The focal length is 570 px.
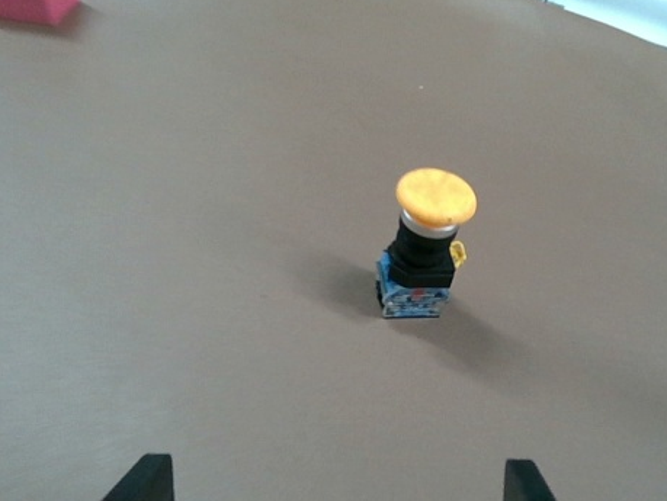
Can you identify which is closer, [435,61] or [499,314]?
[499,314]

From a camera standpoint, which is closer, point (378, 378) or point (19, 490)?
point (19, 490)

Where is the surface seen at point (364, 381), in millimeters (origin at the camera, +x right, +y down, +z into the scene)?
(15, 64, 274)

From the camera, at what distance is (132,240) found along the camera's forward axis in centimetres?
33.1

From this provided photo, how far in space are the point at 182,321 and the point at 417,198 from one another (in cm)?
13.4

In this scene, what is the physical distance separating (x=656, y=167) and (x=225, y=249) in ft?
1.13

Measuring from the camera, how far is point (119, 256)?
32.1cm

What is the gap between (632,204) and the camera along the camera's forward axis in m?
0.40

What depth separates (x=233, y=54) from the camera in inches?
19.73

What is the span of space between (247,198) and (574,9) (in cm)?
55.5

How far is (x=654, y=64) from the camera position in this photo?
1.895 feet

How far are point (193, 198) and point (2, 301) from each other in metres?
0.12

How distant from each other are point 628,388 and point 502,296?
0.273 ft

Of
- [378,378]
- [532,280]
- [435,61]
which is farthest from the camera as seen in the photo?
[435,61]

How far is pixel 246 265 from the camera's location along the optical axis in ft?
1.06

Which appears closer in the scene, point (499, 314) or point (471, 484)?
point (471, 484)

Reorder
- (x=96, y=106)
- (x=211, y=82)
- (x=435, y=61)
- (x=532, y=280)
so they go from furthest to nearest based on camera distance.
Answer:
(x=435, y=61), (x=211, y=82), (x=96, y=106), (x=532, y=280)

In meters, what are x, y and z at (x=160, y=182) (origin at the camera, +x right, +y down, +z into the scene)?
(-0.109, -0.043, 0.370)

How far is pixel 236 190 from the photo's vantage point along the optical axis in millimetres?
371

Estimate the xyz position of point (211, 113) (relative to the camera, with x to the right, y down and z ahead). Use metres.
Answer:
(-0.090, -0.101, 0.432)

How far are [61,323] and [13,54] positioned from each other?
285 mm

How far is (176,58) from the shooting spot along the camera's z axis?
1.595 ft

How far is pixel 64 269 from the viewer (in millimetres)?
311
